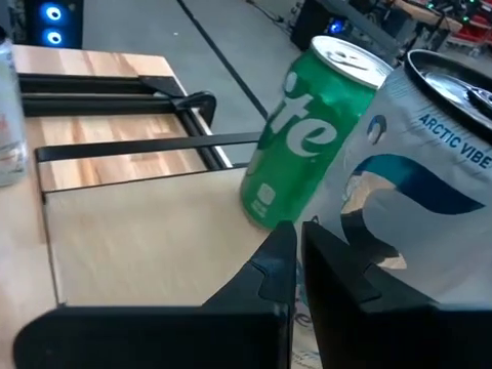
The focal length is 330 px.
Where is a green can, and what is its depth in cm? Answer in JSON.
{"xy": [338, 73], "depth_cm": 16.6}
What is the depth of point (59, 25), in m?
1.571
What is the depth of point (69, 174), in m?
0.388
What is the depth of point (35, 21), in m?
1.525
